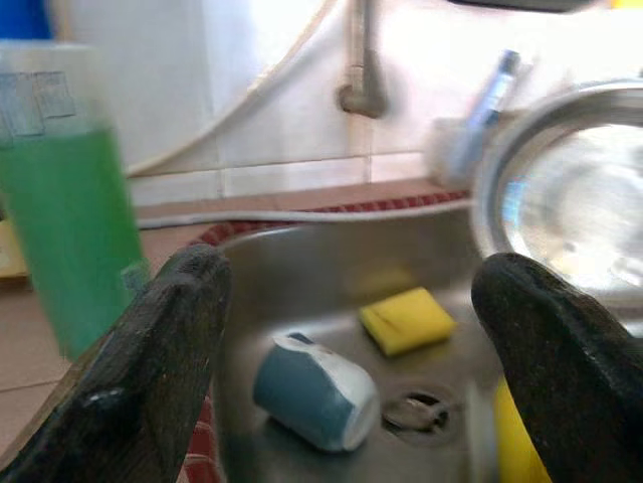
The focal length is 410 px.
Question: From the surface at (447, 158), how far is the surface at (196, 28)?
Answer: It's about 314 mm.

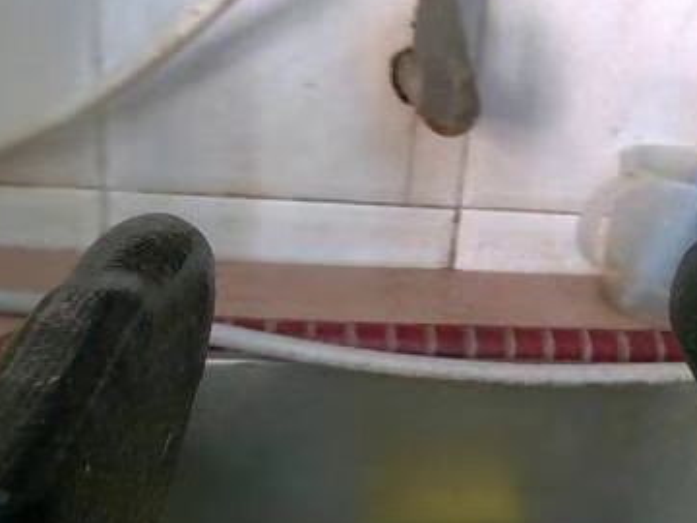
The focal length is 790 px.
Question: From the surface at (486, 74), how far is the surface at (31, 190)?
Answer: It's about 240 mm.

